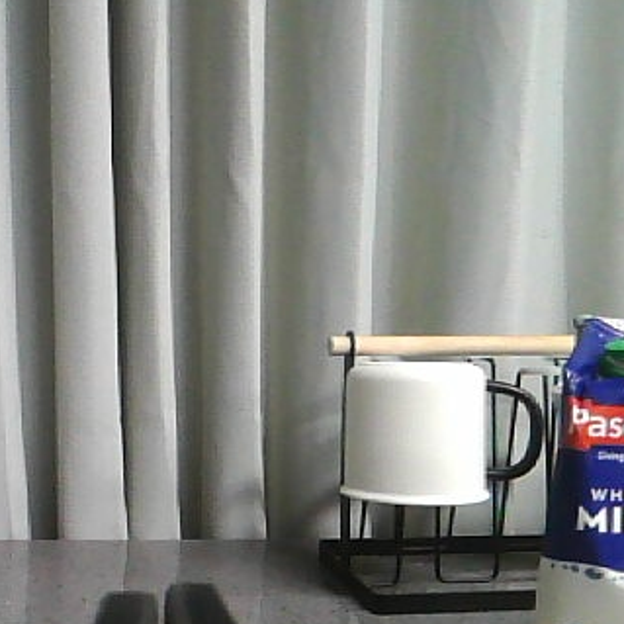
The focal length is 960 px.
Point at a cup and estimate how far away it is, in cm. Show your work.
Location: (413, 435)
Endpoints: (442, 362), (442, 505)
Size in pixels = 505 - 362 = 143 px
Actual size ≈ 8.9 cm
Distance from the camera = focal length × actual size / size in pixels = 960 × 8.9 / 143 = 59.7 cm
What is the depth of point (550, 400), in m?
0.659
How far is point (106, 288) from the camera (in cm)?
76.1
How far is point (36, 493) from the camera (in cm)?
80.4
